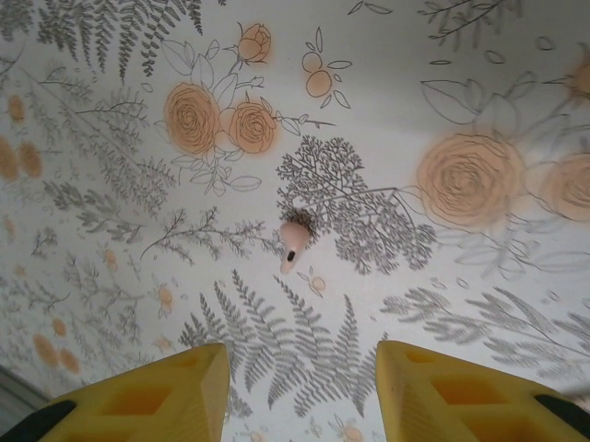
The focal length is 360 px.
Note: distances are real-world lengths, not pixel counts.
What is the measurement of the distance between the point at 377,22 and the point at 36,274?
364mm

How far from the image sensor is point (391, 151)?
160mm

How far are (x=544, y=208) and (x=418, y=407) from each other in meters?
0.11

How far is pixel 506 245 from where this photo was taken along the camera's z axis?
15.0 cm

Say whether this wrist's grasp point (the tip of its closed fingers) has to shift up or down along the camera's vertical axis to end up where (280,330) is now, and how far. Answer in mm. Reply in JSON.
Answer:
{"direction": "down", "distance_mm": 31}

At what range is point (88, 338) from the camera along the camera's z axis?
32.8 cm

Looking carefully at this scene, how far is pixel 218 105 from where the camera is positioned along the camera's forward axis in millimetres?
193

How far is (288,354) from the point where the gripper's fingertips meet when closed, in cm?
13.8

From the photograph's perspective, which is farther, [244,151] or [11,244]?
[11,244]

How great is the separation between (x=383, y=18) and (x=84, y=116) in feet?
0.68

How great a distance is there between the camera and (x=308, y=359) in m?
0.22

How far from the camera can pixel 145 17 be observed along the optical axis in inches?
7.79

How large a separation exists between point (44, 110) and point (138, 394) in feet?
0.89

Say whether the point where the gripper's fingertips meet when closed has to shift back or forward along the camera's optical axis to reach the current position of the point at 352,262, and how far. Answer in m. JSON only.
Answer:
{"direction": "forward", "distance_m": 0.091}

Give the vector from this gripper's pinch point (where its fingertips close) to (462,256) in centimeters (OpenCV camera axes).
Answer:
(7.2, -2.0, 6.6)

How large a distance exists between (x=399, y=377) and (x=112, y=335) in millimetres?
304

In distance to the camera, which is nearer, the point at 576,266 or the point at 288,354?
the point at 576,266

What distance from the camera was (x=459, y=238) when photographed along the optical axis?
15.7 centimetres

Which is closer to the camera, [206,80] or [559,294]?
[559,294]

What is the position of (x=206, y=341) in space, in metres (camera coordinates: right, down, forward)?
(-0.065, 0.085, 0.254)

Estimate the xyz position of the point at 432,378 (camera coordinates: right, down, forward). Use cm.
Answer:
(2.6, 3.1, 7.0)

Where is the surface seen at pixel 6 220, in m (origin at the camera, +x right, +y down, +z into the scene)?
(-0.272, 0.000, 0.333)

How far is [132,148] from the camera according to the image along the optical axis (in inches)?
9.12

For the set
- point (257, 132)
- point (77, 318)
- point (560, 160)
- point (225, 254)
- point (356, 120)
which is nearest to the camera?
point (560, 160)

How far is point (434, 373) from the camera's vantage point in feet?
0.23

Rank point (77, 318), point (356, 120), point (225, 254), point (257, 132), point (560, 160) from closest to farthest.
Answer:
point (560, 160)
point (356, 120)
point (257, 132)
point (225, 254)
point (77, 318)

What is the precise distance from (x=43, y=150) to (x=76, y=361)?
20.9 cm
